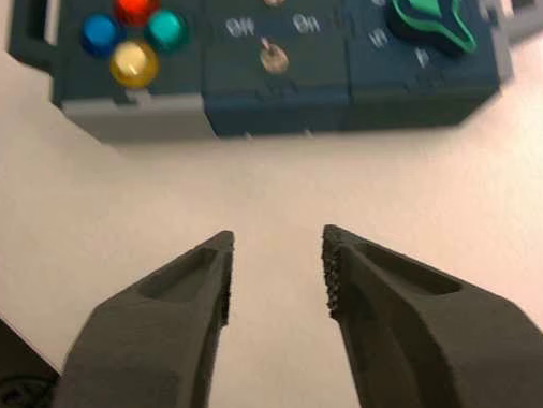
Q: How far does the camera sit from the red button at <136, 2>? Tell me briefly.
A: 31.9 centimetres, roughly.
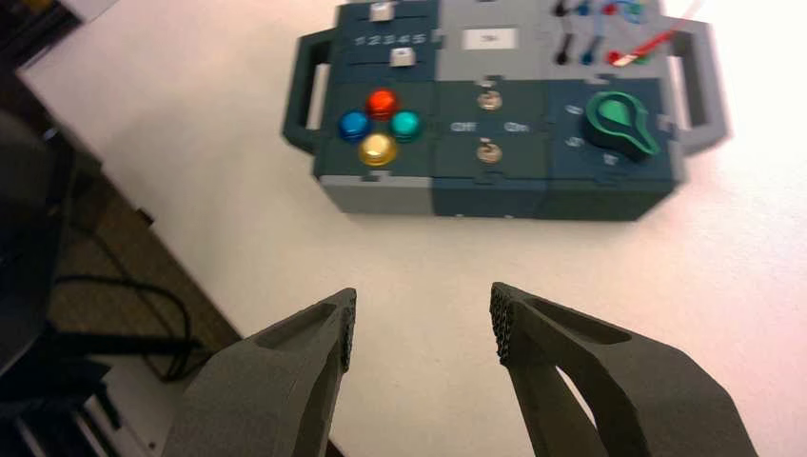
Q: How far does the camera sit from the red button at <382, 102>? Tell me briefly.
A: 36.8 centimetres, roughly.
